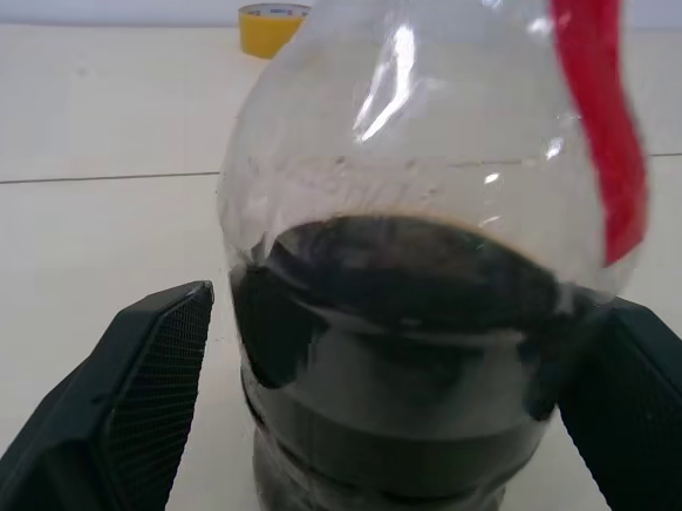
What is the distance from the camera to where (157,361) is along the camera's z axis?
0.072 metres

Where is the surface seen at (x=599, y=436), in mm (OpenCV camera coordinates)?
(42, 30, 75)

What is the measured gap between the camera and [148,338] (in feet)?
0.233

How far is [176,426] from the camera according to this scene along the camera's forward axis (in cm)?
7.7

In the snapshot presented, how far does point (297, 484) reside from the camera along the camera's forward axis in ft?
0.288

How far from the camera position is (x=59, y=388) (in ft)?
0.210

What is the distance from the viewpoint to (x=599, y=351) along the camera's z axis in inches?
3.04

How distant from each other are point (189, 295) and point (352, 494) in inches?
1.83

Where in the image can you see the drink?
(399,321)

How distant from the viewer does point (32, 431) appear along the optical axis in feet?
0.193

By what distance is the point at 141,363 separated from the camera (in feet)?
0.218

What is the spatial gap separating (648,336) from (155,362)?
7.6 centimetres

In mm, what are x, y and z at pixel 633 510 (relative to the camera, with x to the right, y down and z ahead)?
(43, 38, 68)
